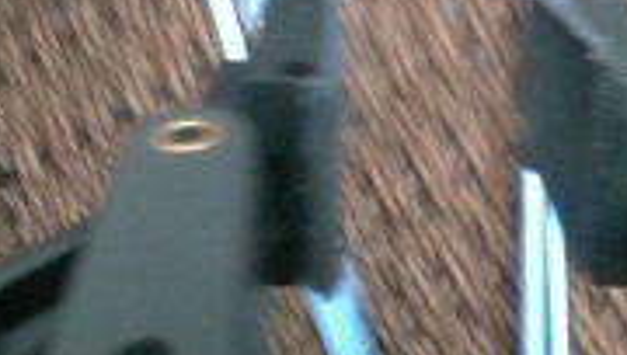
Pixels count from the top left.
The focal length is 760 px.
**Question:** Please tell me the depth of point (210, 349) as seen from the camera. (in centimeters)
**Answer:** Point (210, 349) sits about 5.5 centimeters away.

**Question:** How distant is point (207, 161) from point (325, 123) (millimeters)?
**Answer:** Roughly 16 millimeters in a straight line.

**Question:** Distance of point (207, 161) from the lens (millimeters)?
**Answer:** Close to 75 millimeters.

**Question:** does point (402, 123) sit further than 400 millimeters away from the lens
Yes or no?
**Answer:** No.

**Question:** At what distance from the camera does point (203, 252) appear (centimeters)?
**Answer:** Somewhere near 6.4 centimeters.

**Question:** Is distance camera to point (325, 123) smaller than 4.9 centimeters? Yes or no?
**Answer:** No.

